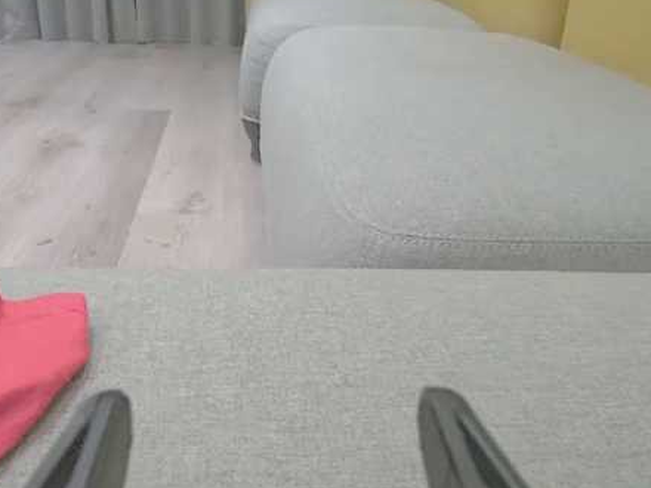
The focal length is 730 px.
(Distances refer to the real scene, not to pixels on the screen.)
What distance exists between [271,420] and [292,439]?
1.4 centimetres

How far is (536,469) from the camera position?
23.8cm

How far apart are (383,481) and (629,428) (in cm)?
9.7

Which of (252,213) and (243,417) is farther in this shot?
(252,213)

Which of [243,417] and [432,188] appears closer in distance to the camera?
[243,417]

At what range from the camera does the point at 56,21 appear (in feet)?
11.528

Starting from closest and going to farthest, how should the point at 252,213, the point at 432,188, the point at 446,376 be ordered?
the point at 446,376 < the point at 432,188 < the point at 252,213

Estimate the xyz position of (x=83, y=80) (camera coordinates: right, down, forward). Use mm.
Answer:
(-887, -595, 2710)

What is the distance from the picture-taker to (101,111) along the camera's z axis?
7.436 feet

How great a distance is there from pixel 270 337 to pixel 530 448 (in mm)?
123

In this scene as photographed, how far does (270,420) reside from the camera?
25.7 centimetres

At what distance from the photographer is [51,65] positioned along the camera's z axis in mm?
2951

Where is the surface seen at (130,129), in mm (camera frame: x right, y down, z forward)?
(-553, -322, 2091)

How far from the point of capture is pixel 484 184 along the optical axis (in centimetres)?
63.1

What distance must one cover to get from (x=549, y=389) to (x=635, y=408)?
0.103 feet

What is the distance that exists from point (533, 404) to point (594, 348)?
0.061 m

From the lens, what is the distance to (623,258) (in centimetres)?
59.2

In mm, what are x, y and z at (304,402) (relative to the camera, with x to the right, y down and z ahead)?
(-8, 60, 267)

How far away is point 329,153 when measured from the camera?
2.478ft

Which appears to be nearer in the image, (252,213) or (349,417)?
(349,417)

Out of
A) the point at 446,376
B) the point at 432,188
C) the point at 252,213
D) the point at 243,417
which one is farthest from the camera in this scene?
the point at 252,213

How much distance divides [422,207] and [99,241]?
90.7cm

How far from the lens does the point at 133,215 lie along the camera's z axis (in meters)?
1.485
